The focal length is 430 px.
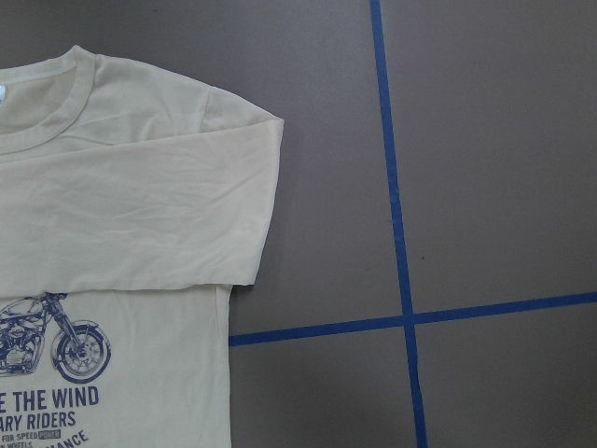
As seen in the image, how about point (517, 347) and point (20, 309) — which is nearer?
point (20, 309)

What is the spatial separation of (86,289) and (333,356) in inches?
9.24

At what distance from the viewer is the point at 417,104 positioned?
42.6 cm

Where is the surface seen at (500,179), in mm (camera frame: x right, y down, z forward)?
(198, -42, 426)

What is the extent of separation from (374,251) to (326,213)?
0.059 m

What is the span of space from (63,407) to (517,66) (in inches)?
21.29

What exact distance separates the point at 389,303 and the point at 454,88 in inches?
8.78

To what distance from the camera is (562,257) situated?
0.424 metres

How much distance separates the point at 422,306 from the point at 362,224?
0.318ft

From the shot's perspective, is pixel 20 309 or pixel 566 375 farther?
pixel 566 375

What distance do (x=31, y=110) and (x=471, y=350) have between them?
1.555 ft

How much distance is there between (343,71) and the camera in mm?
424

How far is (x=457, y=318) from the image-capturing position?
0.414 meters

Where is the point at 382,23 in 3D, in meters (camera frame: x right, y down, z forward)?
(0.083, -0.198, 0.430)

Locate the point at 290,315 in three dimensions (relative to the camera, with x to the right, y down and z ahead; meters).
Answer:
(-0.009, 0.088, 0.405)

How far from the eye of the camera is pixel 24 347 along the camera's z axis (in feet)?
1.271

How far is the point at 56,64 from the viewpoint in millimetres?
407

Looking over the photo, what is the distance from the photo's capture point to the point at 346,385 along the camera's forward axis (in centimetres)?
40.3

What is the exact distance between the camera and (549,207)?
427 mm

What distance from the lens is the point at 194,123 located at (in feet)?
1.340
